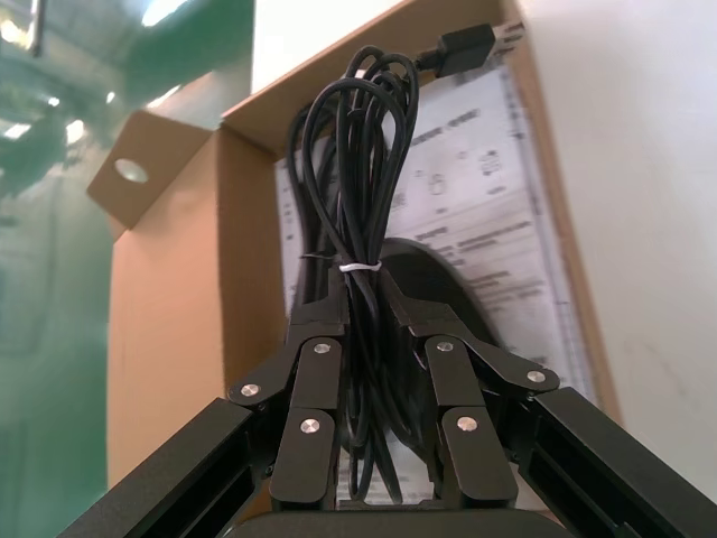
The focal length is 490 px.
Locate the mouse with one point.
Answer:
(449, 286)

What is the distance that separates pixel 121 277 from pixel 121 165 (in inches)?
4.26

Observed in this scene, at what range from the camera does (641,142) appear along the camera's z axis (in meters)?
0.22

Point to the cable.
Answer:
(352, 168)

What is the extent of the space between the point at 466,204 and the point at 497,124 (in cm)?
4.4

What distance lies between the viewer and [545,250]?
23.3 centimetres

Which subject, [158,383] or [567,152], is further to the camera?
[158,383]

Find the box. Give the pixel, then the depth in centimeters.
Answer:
(167, 337), 33.6 centimeters

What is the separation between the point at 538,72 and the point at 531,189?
2.50 inches

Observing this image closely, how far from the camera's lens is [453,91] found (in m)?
0.28

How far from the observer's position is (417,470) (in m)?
0.24

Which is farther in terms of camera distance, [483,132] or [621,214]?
[483,132]

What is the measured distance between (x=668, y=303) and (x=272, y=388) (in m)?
0.17

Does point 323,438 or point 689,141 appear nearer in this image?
point 323,438

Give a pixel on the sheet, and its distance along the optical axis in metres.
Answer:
(481, 191), 0.256 metres

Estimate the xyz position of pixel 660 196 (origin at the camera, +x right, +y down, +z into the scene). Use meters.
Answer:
(0.127, -0.030, 0.213)

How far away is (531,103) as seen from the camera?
24.9 cm

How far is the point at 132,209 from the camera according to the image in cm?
39.0

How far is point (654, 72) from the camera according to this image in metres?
0.22

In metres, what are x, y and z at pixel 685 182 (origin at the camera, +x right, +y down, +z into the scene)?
(0.134, -0.036, 0.208)

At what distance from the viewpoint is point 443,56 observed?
24.5cm
